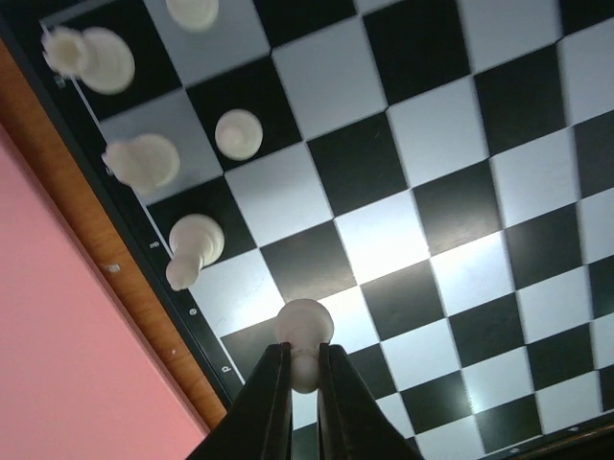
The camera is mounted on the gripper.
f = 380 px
| the squares - width | 3.1 centimetres. |
| the pink tray compared to the white pawn, nearer | The white pawn. |
